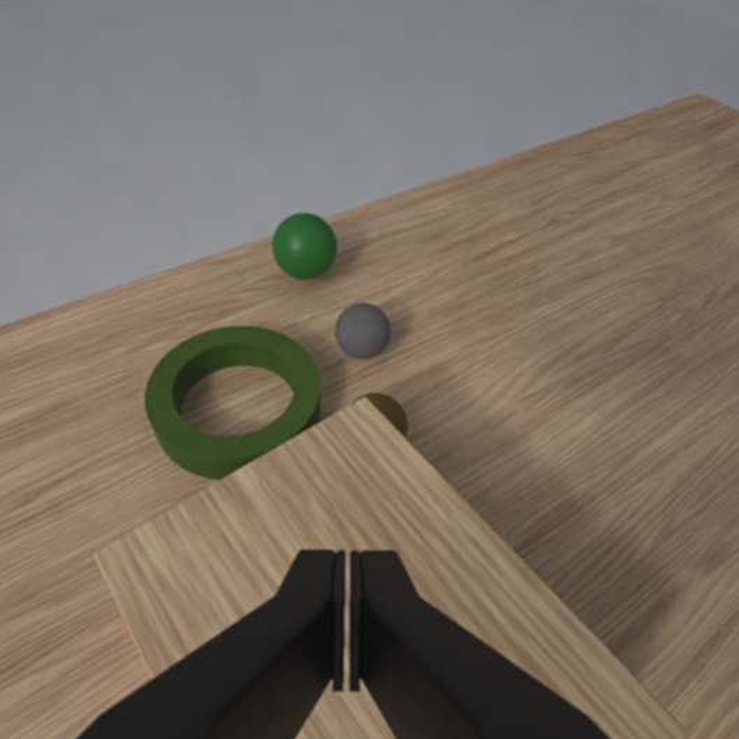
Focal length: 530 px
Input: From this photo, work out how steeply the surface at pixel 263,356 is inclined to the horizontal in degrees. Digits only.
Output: 90
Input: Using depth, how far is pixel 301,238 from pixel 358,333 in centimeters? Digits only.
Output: 9.7
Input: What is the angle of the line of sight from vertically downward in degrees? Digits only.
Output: 41
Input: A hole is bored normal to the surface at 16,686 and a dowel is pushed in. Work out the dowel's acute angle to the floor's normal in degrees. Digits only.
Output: 0
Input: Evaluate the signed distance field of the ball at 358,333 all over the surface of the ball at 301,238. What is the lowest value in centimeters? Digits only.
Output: 5.3
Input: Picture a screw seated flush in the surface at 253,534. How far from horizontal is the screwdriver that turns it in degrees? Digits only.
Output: 90
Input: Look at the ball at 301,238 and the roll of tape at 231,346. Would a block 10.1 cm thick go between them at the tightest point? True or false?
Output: False
